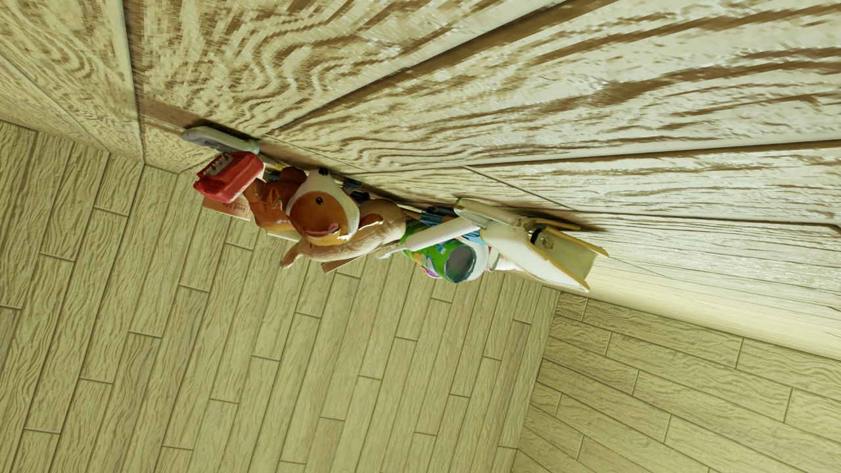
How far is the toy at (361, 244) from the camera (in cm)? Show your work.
Edge pixels: (280, 267), (402, 211)
True size ≈ 22.3 cm
Apparent size = √((402 - 280)² + (267 - 211)²) = 134 px
Focal length ≈ 600 px
Distance = focal length · true size / apparent size = 600 · 22.3 / 134 = 99.9 cm
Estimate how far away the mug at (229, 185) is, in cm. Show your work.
Edge pixels: (247, 152), (231, 216)
True size ≈ 11.5 cm
Apparent size = √((247 - 231)² + (216 - 152)²) = 66 px
Distance = focal length · true size / apparent size = 600 · 11.5 / 66 = 104.5 cm
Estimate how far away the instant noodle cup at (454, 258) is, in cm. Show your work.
Edge pixels: (421, 262), (488, 255)
True size ≈ 12.3 cm
Apparent size = √((488 - 421)² + (262 - 255)²) = 67 px
Distance = focal length · true size / apparent size = 600 · 12.3 / 67 = 110.1 cm
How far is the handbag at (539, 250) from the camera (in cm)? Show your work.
Edge pixels: (458, 215), (606, 251)
True size ≈ 19.4 cm
Apparent size = √((606 - 458)² + (251 - 215)²) = 152 px
Distance = focal length · true size / apparent size = 600 · 19.4 / 152 = 76.6 cm
